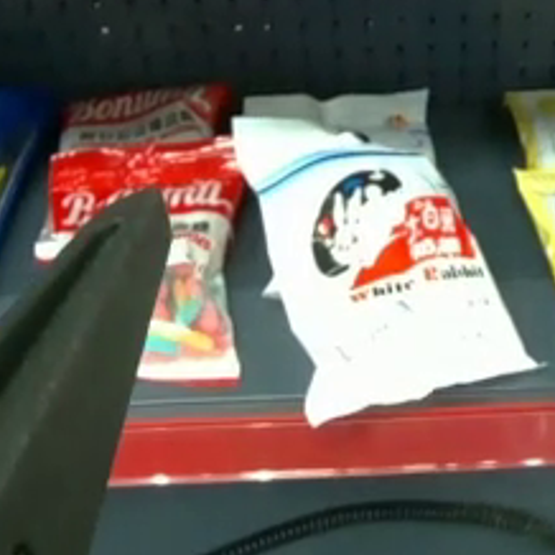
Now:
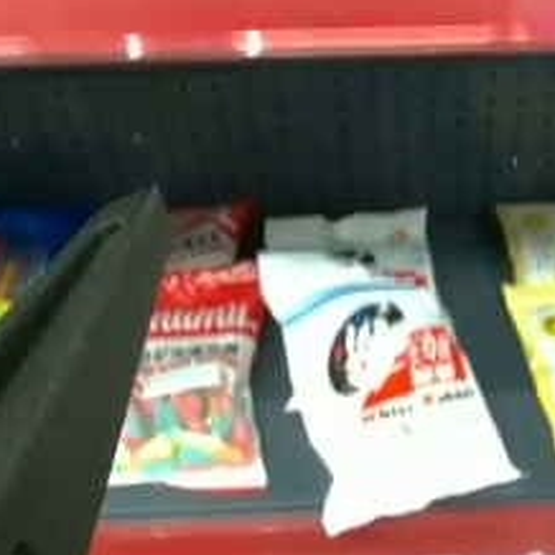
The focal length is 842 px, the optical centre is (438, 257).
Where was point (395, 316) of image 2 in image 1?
[391, 184]
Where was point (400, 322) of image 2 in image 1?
[397, 190]
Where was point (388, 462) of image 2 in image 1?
[382, 345]
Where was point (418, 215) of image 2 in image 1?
[418, 96]
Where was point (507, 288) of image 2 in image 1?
[519, 173]
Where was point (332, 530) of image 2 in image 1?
[315, 422]
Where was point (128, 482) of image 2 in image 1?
hidden
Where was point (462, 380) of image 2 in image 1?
[469, 257]
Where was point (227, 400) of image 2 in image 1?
[196, 285]
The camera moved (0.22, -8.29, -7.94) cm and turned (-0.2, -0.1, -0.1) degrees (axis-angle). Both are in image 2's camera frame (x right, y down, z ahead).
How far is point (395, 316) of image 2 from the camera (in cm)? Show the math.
Same point in image 1: (391, 184)
Lens distortion: small
With the camera's turn undone = (391, 184) rotated by (0.2, 0.1, 0.1) degrees = (393, 181)
Shift in y = 181 − 316 = -135 px
Pixels from centre = 181 − 257 = -76 px
Depth = (focal length × move down − pixels from centre × move ahead) / shift = (842 × (-8.29) − (-76) × (-7.94)) / (-135) = (-6980.18 − 603.44) / (-135) = -7583.62 / (-135) = 56.2 cm
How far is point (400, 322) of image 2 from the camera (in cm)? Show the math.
Same point in image 1: (397, 190)
Lens distortion: small
With the camera's turn undone = (397, 190) rotated by (0.2, 0.1, 0.1) degrees = (399, 187)
Shift in y = 187 − 322 = -135 px
Pixels from centre = 187 − 257 = -70 px
Depth = (focal length × move down − pixels from centre × move ahead) / shift = (842 × (-8.29) − (-70) × (-7.94)) / (-135) = (-6980.18 − 555.8) / (-135) = -7535.98 / (-135) = 55.8 cm
